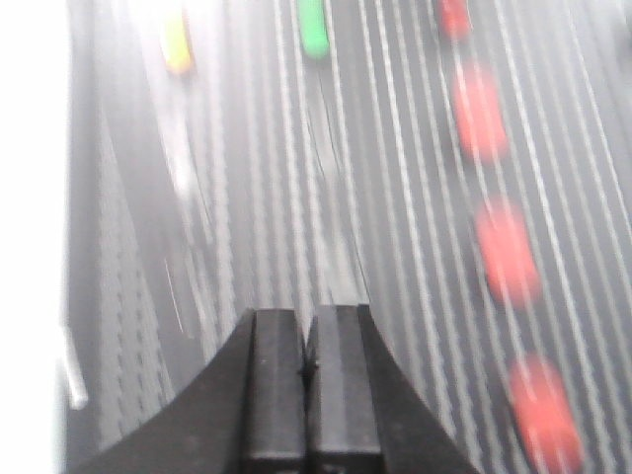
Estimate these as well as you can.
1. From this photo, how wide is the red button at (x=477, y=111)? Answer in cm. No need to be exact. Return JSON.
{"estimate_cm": 4}
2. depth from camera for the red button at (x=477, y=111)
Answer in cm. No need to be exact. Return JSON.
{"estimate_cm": 42}
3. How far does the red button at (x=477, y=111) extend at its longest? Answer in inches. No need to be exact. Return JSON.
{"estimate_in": 3}
